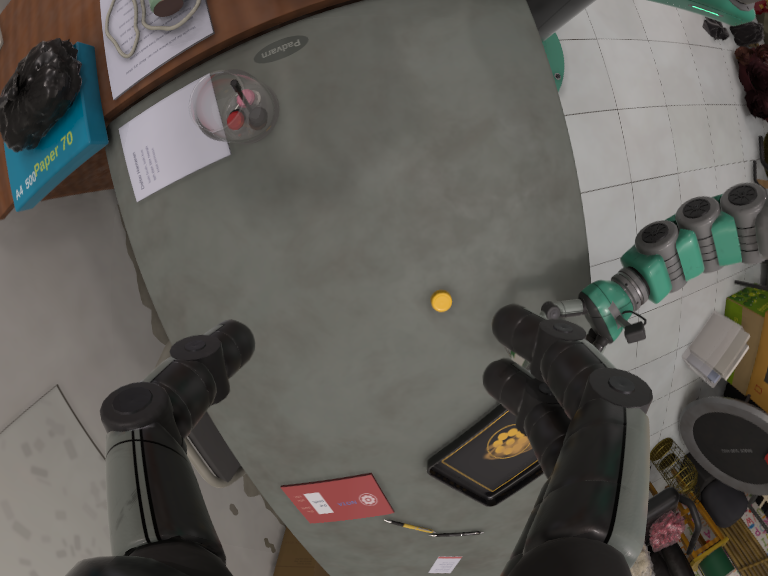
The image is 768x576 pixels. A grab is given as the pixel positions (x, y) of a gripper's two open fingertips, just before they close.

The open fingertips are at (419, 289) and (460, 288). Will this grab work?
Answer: No

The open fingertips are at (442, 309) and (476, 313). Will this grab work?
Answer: No

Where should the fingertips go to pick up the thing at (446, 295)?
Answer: [[423, 305], [457, 292]]

